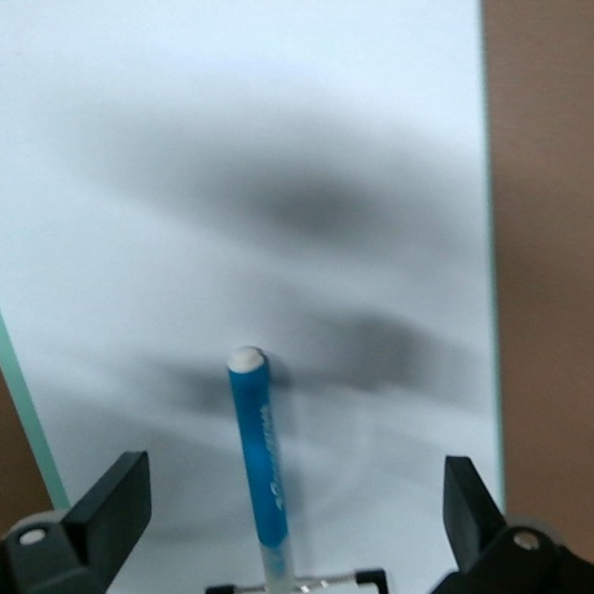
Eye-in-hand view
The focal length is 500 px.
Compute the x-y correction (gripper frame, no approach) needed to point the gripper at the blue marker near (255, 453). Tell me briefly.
Go 0.023 m left and 0.021 m down.

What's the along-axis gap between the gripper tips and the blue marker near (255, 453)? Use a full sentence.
Counting only the direction the gripper points, the blue marker near (255, 453) is ahead of the jaw tips by 0.055 m.

